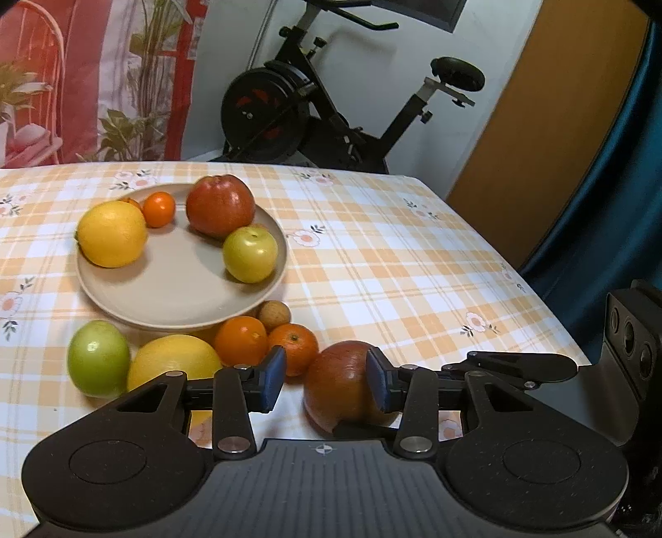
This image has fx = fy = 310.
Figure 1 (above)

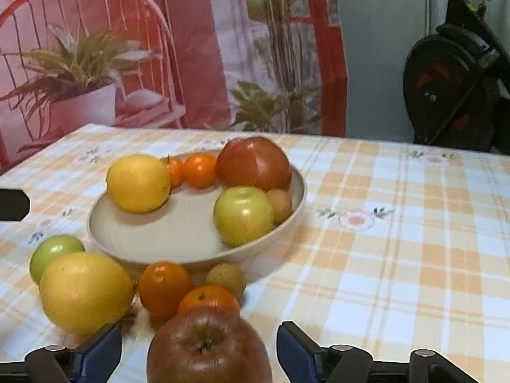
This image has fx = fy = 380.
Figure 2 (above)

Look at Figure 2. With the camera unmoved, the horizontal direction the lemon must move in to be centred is right.
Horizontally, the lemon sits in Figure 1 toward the left.
